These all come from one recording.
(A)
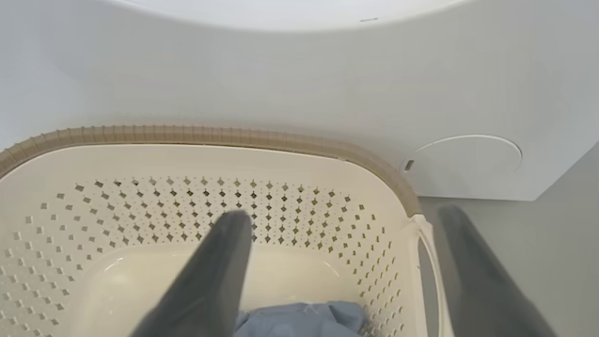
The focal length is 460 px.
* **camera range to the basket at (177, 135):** 34 cm.
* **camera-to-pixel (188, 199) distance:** 38 cm.
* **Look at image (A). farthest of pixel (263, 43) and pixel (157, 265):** Pixel (157, 265).
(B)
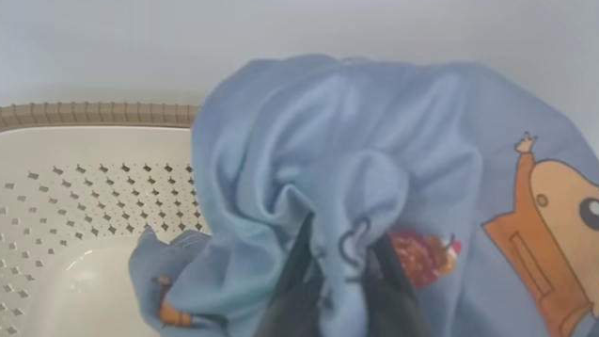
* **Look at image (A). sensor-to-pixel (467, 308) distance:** 8 cm.
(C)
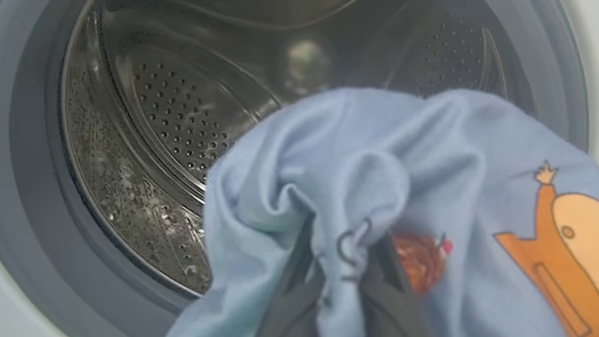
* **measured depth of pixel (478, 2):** 21 cm.
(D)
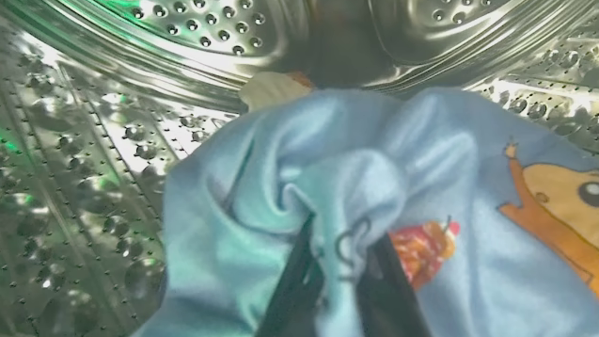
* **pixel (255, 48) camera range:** 38 cm.
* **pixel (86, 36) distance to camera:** 35 cm.
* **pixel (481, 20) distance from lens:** 34 cm.
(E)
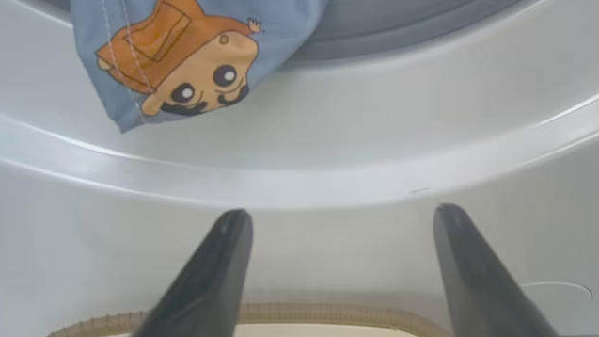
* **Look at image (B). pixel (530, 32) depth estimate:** 22 cm.
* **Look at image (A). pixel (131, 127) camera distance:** 33 cm.
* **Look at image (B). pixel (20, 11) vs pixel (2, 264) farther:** Pixel (2, 264).
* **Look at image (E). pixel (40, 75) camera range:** 20 cm.
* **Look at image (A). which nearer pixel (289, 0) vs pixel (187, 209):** Pixel (289, 0).
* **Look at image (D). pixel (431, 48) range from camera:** 36 cm.
